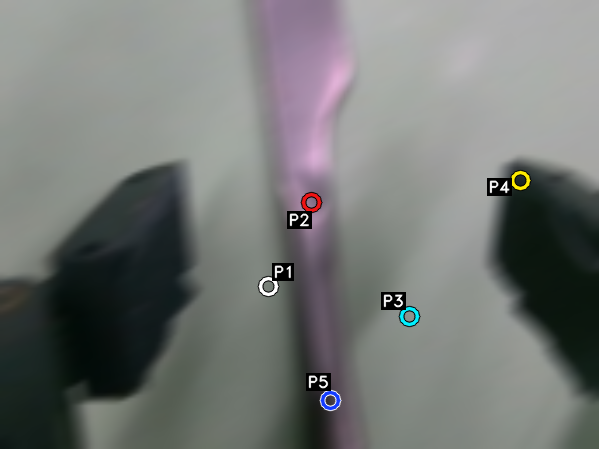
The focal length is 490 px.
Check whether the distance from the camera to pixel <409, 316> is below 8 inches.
yes
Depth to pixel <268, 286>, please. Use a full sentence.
The depth of pixel <268, 286> is 4.8 inches.
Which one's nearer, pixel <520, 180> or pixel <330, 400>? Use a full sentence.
Looking at pixel <520, 180> and pixel <330, 400>, what sits nearer the lens is pixel <520, 180>.
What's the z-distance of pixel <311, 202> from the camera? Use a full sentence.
Pixel <311, 202> is at a depth of 4.9 inches.
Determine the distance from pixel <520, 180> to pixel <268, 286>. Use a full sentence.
In the real scene, pixel <520, 180> and pixel <268, 286> are separated by 2.4 inches, point to point.
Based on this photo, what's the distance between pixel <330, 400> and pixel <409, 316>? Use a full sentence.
In the real scene, pixel <330, 400> and pixel <409, 316> are separated by 1.2 inches, point to point.
